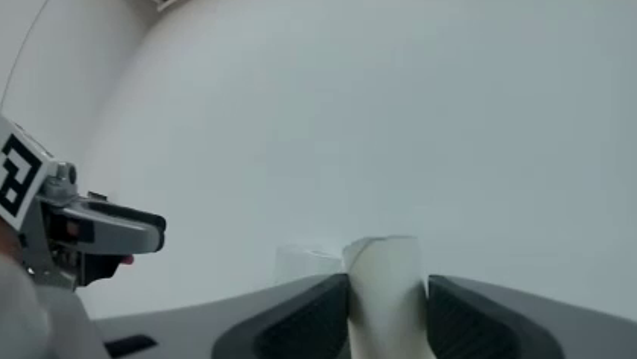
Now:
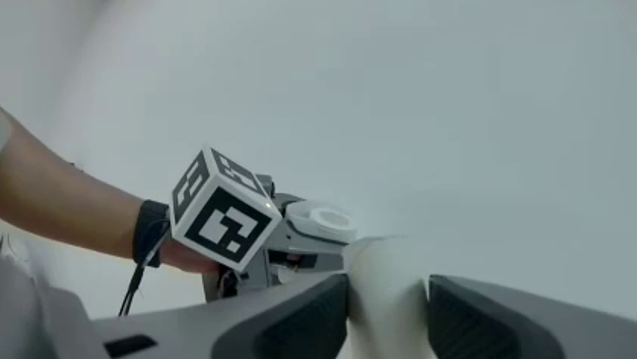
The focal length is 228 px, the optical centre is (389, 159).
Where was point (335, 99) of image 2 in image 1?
[379, 136]
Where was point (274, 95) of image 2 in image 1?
[314, 133]
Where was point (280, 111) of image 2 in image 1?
[321, 150]
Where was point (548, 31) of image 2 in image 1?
[587, 48]
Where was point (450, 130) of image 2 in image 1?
[506, 161]
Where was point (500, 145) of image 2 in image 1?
[560, 174]
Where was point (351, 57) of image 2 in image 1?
[393, 91]
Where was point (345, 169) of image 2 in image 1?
[396, 210]
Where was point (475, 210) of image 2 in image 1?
[540, 248]
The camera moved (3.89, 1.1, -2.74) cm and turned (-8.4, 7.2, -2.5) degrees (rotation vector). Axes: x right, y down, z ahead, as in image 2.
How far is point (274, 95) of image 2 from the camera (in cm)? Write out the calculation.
Same point in image 1: (314, 133)
Lens distortion: too large to triangulate
Estimated depth: about 44.4 cm
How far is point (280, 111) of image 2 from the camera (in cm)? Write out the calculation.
Same point in image 1: (321, 150)
Lens distortion: too large to triangulate
Estimated depth: about 43.5 cm
